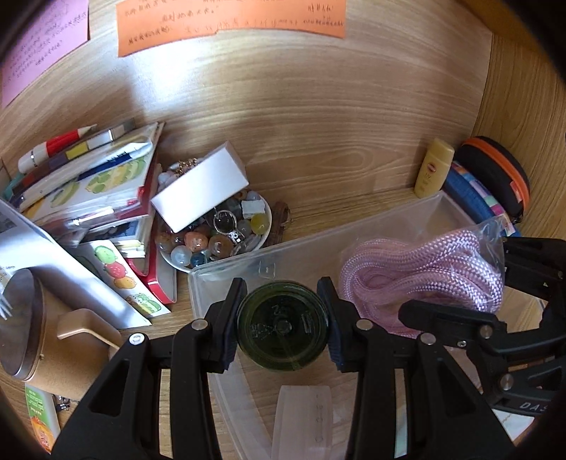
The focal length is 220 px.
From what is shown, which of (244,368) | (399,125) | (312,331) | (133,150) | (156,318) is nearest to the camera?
(312,331)

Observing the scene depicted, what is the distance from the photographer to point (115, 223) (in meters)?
0.10

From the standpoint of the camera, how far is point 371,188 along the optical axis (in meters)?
0.30

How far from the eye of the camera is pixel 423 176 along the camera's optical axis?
27.9 centimetres

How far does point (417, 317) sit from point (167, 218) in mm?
174

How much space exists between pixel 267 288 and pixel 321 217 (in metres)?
0.20

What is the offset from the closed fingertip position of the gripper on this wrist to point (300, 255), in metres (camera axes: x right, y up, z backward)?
(0.013, 0.015, -0.028)

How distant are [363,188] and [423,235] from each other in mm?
111

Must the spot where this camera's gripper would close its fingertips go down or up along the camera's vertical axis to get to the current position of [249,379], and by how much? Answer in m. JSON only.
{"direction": "down", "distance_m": 0.086}

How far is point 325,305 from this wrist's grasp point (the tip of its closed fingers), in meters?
0.04

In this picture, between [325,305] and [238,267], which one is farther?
[238,267]

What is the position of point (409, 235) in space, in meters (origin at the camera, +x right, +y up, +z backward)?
(0.143, -0.008, -0.218)

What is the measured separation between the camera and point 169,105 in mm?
153

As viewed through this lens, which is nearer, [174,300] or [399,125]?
[174,300]

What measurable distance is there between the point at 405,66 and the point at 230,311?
29.7cm

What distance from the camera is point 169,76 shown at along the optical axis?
133 mm

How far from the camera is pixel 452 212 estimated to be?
0.586 ft

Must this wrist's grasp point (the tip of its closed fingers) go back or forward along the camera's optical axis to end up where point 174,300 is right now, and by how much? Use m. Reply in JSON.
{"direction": "forward", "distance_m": 0.042}

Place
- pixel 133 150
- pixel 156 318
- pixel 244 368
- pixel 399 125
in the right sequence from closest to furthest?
pixel 133 150, pixel 244 368, pixel 156 318, pixel 399 125

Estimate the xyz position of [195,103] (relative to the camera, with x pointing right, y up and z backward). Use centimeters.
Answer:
(-7.8, 11.2, -16.0)

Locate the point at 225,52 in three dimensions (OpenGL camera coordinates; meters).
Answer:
(-0.049, 0.149, -0.134)

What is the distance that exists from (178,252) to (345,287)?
126 mm

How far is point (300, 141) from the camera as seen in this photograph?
0.721ft

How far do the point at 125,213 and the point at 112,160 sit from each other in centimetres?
4.2

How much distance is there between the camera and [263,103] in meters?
0.18

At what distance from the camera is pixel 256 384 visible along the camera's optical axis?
0.14 meters

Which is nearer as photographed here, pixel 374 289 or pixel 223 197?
pixel 374 289
